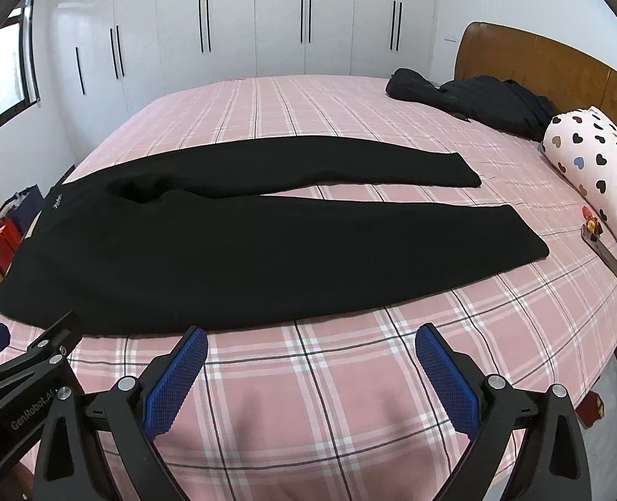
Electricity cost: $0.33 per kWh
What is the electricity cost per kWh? $0.33 per kWh
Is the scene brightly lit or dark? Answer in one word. Bright
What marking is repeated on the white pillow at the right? The white pillow is covered in small hearts in dark and lighter colours.
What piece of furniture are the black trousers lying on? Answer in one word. Bed
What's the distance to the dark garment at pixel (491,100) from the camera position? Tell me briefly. The dark garment at pixel (491,100) has a depth from the camera of 69.9 centimetres.
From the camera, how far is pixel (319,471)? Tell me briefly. Pixel (319,471) lies at roughly 11.6 centimetres from the camera.
